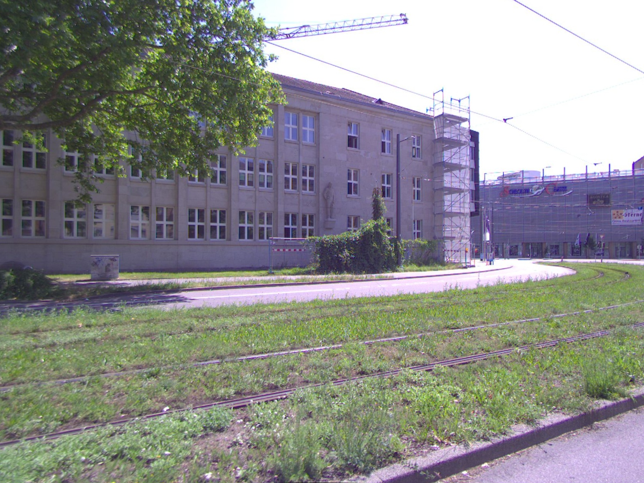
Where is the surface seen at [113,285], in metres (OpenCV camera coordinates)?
(-7.02, 1.42, 13.30)

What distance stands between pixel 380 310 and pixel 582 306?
4.87m

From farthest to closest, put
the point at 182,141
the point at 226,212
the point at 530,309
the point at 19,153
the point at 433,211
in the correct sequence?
1. the point at 433,211
2. the point at 226,212
3. the point at 19,153
4. the point at 182,141
5. the point at 530,309

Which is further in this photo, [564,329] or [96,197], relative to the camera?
[96,197]

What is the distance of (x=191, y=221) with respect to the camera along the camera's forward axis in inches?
1211

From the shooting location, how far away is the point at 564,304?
31.2 feet

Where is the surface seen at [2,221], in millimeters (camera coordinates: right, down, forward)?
(-18057, -1096, 22335)

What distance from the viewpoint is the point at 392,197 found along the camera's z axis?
32563 millimetres

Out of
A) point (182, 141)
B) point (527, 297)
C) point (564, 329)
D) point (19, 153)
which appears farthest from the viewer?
point (19, 153)

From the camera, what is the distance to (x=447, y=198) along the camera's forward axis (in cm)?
3365

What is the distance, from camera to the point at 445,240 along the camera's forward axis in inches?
1311

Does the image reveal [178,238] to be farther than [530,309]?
Yes

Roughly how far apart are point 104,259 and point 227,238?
8.66 metres

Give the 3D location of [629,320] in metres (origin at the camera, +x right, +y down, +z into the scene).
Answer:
(5.15, 1.27, 6.65)

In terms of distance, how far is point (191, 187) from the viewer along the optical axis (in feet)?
82.3

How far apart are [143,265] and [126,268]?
3134 millimetres

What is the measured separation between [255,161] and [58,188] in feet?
37.9

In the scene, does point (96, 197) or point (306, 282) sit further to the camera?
point (96, 197)

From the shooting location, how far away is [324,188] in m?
29.3

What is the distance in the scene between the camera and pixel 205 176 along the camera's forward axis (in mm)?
25443

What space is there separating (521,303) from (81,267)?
61.2ft

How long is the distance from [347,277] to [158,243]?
12246 millimetres

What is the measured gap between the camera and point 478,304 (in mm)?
8883
